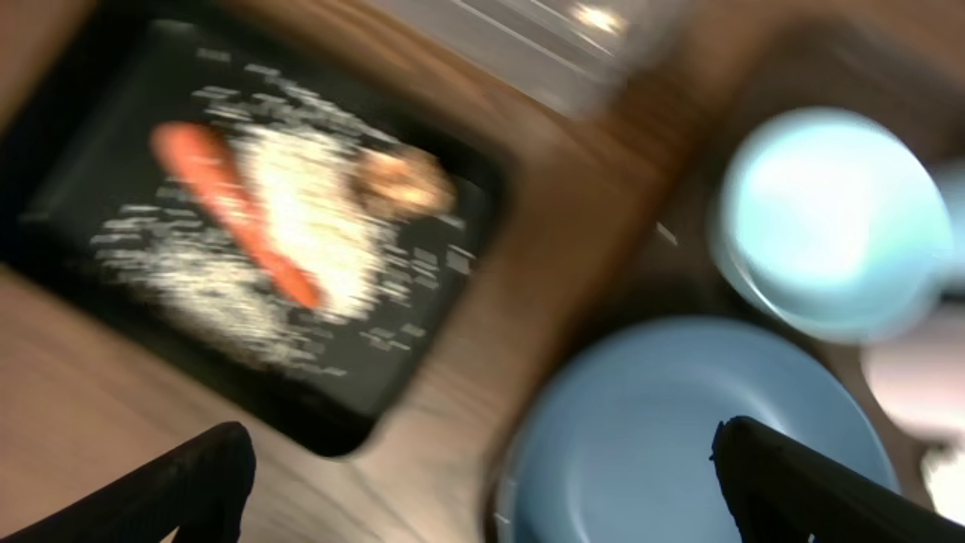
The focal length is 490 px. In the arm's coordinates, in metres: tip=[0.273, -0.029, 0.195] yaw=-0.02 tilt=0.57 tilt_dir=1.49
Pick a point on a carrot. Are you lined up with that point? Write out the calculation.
Carrot: at (192, 153)
Where the gripper would land: (469, 366)
Gap right in the picture ~ -0.163 m
Gap up in the picture ~ 0.121 m
Picture right, in the arm's axes = (cos(yaw), sin(yaw)) = (cos(-0.02), sin(-0.02)) = (1.000, -0.020)
Picture up, in the arm's axes = (-sin(yaw), cos(yaw)) = (0.020, 1.000)
Move = gap right * picture right + gap up * picture up = -0.163 * (1.000, -0.020) + 0.121 * (0.020, 1.000) = (-0.161, 0.124) m
New position = tip + move = (0.273, -0.029) + (-0.161, 0.124) = (0.112, 0.095) m
Distance to move = sqrt((-0.161)**2 + 0.124**2) = 0.203 m
Lined up (within 0.02 m)? 0.203 >= 0.02, so no
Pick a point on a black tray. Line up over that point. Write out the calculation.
Black tray: at (156, 50)
Where the gripper would land: (469, 366)
Gap right in the picture ~ -0.205 m
Gap up in the picture ~ 0.197 m
Picture right, in the arm's axes = (cos(yaw), sin(yaw)) = (cos(-0.02), sin(-0.02)) = (1.000, -0.020)
Picture up, in the arm's axes = (-sin(yaw), cos(yaw)) = (0.020, 1.000)
Move = gap right * picture right + gap up * picture up = -0.205 * (1.000, -0.020) + 0.197 * (0.020, 1.000) = (-0.201, 0.201) m
New position = tip + move = (0.273, -0.029) + (-0.201, 0.201) = (0.072, 0.172) m
Distance to move = sqrt((-0.201)**2 + 0.201**2) = 0.284 m
Already lined up (within 0.02 m)? 0.284 >= 0.02, so no
